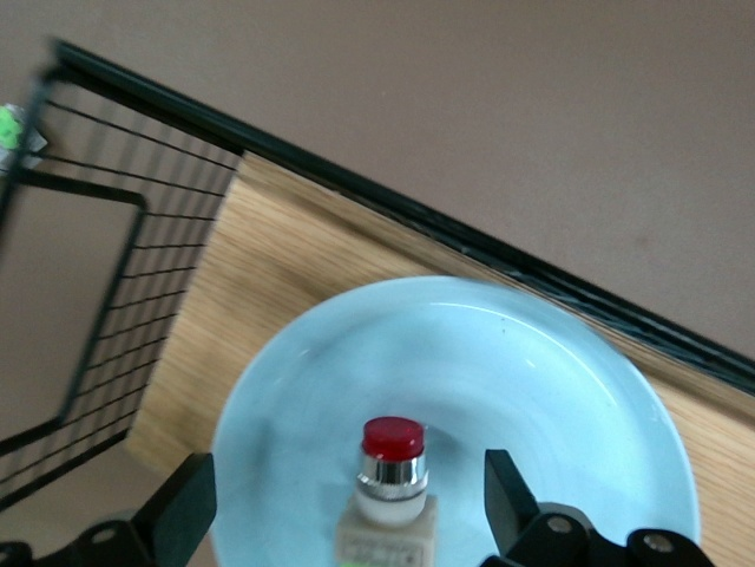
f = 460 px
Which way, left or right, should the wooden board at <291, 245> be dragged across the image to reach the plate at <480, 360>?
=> Right.
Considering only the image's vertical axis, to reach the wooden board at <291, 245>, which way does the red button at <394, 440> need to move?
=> Up.
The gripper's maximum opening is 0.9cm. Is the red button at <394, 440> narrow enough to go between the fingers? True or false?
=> False.
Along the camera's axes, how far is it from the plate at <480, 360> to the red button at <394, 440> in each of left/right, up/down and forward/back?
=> 3.5cm to the left / 2.8cm down / 1.3cm back.
